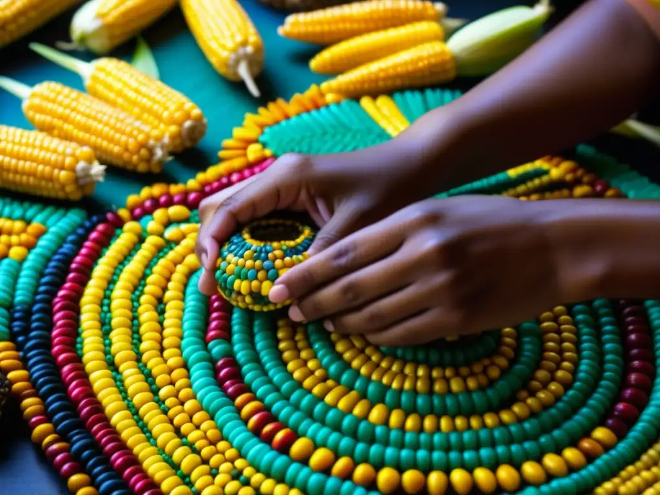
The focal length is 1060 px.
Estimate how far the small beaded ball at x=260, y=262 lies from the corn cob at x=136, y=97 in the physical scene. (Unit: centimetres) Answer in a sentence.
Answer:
The vector from the corn cob at x=136, y=97 to the small beaded ball at x=260, y=262 has a length of 23.5 centimetres.
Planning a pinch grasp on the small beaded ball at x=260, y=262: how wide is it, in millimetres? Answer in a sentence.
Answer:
The real width of the small beaded ball at x=260, y=262 is roughly 62 millimetres.
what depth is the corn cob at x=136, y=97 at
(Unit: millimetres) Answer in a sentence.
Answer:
The corn cob at x=136, y=97 is at a depth of 795 millimetres.
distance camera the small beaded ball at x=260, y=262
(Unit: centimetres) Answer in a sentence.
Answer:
In camera coordinates, the small beaded ball at x=260, y=262 has a depth of 62.2 centimetres.
